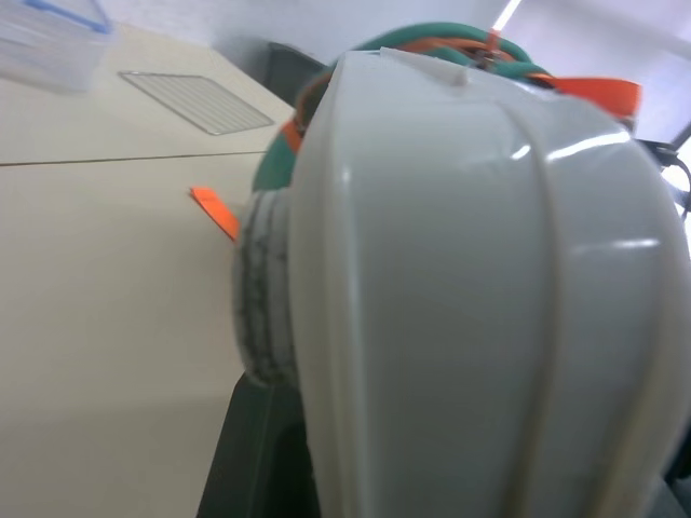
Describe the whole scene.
A shiny white, rounded plastic object with a ridged round part on its left side dominates the centre and right of the view, with green and orange parts visible behind its top. To the left is a pale tabletop with a seam across it, holding a metal wire rack and a clear plastic container with a blue edge. An orange strip sticks out over the table, and a pale wall or ceiling with bright light is visible in the background.

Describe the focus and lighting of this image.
The image is soft and somewhat blurry, with bright light leaving glossy reflections and a washed-out look towards the top.

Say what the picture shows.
A large, glossy white rounded plastic object fills much of the view, in front of a pale tabletop with a metal wire rack and a clear plastic container on it.

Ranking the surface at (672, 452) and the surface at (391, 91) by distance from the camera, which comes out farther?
the surface at (391, 91)

